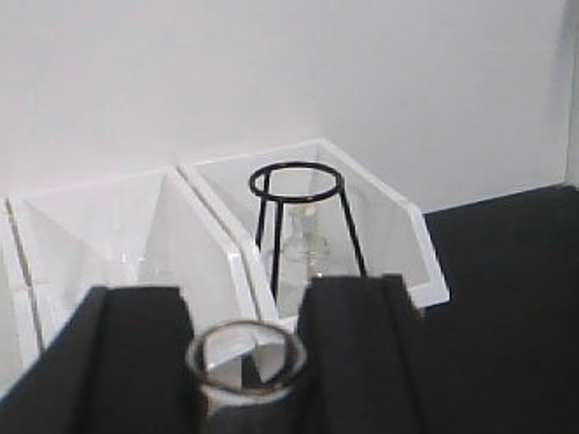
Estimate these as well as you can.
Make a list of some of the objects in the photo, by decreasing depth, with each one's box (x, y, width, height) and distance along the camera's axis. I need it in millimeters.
white plastic bin: [10, 170, 247, 173], 823 mm
black wire stand: [248, 161, 119, 135], 779 mm
clear glass bottle: [276, 203, 74, 114], 762 mm
white plastic bin: [180, 138, 270, 191], 735 mm

